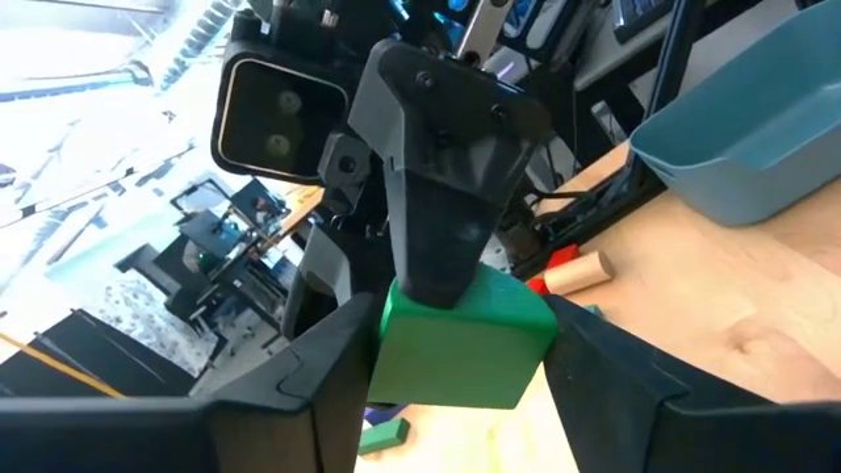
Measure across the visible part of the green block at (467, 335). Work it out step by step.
Real size ≈ 3.7 cm
Edge pixels: (381, 331), (552, 340)
Size in the image = √((552 − 381)² + (340 − 331)²) = 171 px
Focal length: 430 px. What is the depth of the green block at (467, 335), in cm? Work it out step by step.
Depth = focal length × real size ÷ size in the image = 430 × 3.7 ÷ 171 = 9.3 cm
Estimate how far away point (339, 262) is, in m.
0.149
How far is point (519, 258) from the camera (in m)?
0.518
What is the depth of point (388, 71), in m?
0.123
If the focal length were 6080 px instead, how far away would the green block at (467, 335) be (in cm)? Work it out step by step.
Depth = focal length × real size ÷ size in the image = 6080 × 3.7 ÷ 171 = 131.6 cm
